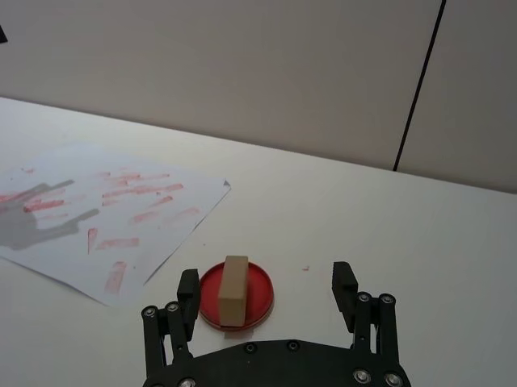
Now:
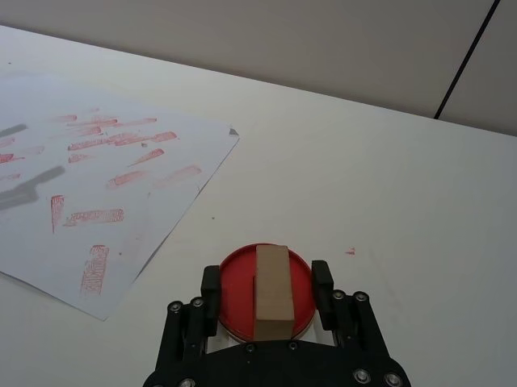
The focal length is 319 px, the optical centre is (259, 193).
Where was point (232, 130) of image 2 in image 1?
[226, 182]
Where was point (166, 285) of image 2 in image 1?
[165, 289]
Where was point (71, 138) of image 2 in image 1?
[105, 188]
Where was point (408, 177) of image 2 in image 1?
[360, 214]
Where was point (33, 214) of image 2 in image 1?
[75, 241]
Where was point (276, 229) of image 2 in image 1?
[251, 252]
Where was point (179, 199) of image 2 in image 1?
[181, 231]
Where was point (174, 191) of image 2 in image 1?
[178, 225]
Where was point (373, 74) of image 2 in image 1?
[337, 137]
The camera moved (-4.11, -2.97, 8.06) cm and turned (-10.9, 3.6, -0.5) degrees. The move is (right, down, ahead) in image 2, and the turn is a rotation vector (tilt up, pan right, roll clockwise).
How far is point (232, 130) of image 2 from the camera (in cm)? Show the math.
Same point in image 1: (226, 182)
Lens distortion: small
With the camera's turn undone = (226, 182) rotated by (10.9, -3.6, 0.5) degrees = (205, 119)
Disparity in x = 205 - 232 = -27 px
Pixels from centre = 205 - 259 = -54 px
Depth = (focal length · move right - pixels from centre · move ahead) / disparity = (319 · (-4.11) - (-54) · 8.06) / (-27) = (-1311.09 - (-435.24)) / (-27) = -875.85 / (-27) = 32.4 cm
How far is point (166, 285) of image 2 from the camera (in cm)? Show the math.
Same point in image 1: (165, 289)
Lens distortion: small
With the camera's turn undone = (165, 289) rotated by (10.9, -3.6, 0.5) degrees = (146, 226)
Disparity in y = 226 - 285 = -59 px
Pixels from centre = 226 - 193 = 33 px
Depth = (focal length · move down - pixels from centre · move ahead) / disparity = (319 · (-2.97) - 33 · 8.06) / (-59) = (-947.43 - 265.98) / (-59) = -1213.41 / (-59) = 20.6 cm
